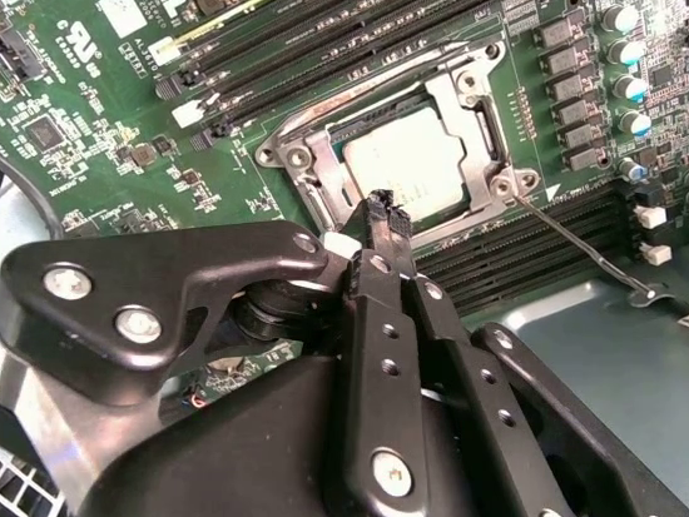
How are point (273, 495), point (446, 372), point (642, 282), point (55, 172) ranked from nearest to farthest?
point (273, 495) < point (446, 372) < point (55, 172) < point (642, 282)

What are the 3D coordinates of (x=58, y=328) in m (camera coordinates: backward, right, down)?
(-0.066, -0.039, 0.009)

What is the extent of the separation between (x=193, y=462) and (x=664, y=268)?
0.23 m

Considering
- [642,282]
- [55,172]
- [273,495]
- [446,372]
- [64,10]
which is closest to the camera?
[273,495]

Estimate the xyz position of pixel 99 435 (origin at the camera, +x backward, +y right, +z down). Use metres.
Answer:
(-0.065, -0.033, 0.024)

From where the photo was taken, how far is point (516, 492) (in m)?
0.07

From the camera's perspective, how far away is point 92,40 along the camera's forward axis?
0.17 meters

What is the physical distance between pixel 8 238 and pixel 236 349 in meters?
0.17

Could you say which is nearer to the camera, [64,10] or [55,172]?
[64,10]

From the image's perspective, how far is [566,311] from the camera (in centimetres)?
23.6

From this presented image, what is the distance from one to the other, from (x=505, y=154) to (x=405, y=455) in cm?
15.4

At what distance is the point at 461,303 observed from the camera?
9.37 inches

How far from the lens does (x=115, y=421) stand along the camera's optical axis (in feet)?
0.22

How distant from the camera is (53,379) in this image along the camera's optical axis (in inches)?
2.72

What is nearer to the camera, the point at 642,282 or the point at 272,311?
the point at 272,311

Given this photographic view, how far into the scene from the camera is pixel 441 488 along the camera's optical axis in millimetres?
73

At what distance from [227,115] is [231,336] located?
0.10 meters

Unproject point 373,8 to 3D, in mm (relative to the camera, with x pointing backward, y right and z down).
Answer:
(-172, 10, -88)

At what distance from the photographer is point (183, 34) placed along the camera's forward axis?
0.17 metres

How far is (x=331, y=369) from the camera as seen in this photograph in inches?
3.42

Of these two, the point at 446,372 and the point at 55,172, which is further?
the point at 55,172

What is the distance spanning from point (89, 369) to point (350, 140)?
0.14 metres

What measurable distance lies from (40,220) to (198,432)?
20.0cm
